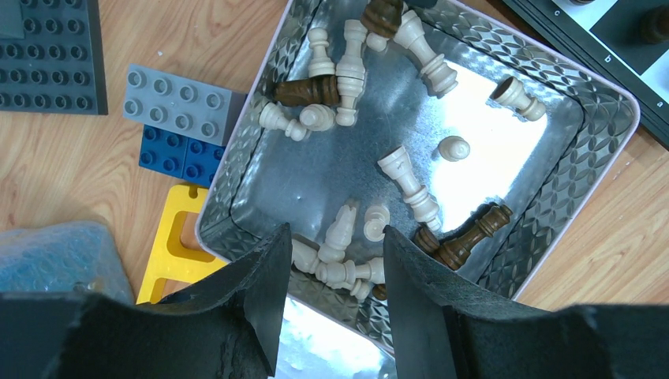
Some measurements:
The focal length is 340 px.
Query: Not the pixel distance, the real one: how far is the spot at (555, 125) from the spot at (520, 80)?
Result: 0.036 m.
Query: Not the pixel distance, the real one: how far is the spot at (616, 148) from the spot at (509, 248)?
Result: 0.078 m.
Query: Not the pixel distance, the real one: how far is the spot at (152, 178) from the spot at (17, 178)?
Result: 0.116 m.
